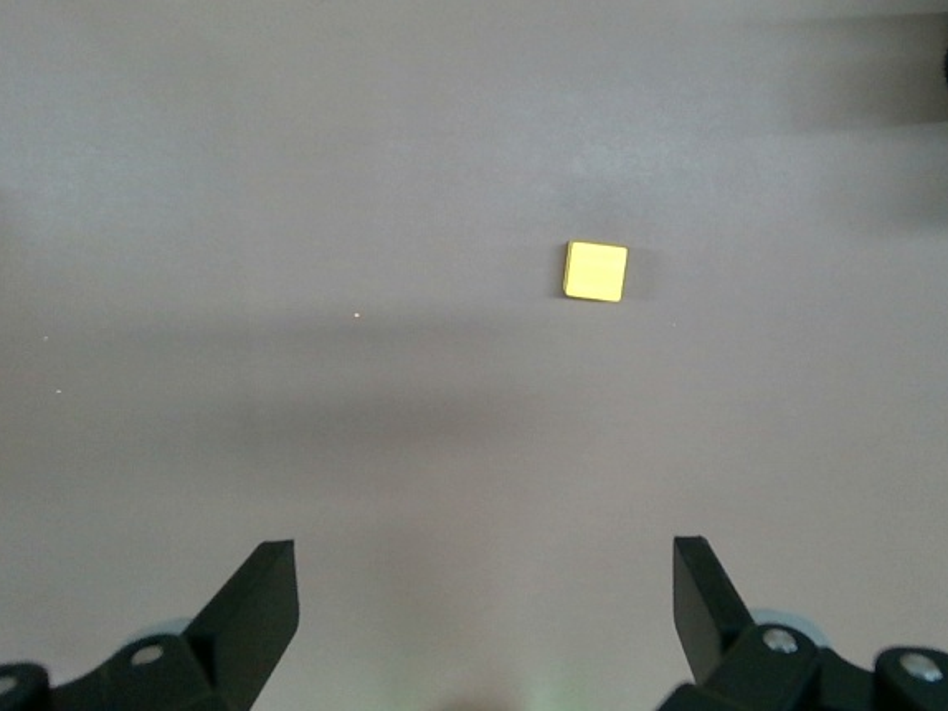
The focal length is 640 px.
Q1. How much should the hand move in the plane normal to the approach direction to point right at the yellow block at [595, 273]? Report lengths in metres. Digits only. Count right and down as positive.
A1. (0.076, -0.051)

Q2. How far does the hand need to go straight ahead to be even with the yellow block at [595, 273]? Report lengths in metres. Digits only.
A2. 0.425

